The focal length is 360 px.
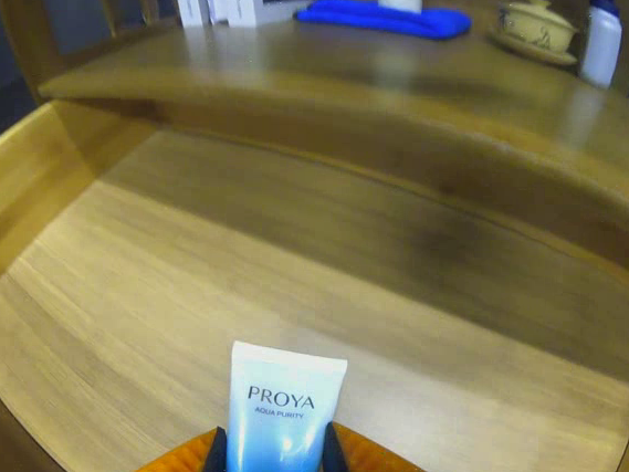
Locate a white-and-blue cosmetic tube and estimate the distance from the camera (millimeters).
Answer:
[279,432], 115 millimeters

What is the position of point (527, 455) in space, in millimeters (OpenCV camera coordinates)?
(120, 124, 131)

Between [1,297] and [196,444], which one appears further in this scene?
[1,297]

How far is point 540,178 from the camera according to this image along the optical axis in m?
0.114

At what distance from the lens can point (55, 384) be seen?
148 mm

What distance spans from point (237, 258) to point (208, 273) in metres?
0.022

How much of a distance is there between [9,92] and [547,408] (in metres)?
0.984

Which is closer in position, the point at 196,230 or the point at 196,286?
the point at 196,286

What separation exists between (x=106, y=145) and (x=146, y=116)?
0.057 m

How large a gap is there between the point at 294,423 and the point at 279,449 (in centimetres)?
1.3

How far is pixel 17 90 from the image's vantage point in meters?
0.526

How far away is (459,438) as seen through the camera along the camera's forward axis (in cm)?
14.2

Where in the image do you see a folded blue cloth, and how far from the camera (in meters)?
(384, 18), 0.248 meters

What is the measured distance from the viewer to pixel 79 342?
0.170 metres

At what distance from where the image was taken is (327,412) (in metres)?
0.123

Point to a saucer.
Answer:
(534, 51)

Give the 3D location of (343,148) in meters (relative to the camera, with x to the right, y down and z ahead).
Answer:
(0.023, -0.078, 0.276)

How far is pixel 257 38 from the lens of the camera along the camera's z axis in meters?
0.235

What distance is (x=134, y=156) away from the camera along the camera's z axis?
1.023ft

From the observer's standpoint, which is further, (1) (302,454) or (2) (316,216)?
(2) (316,216)
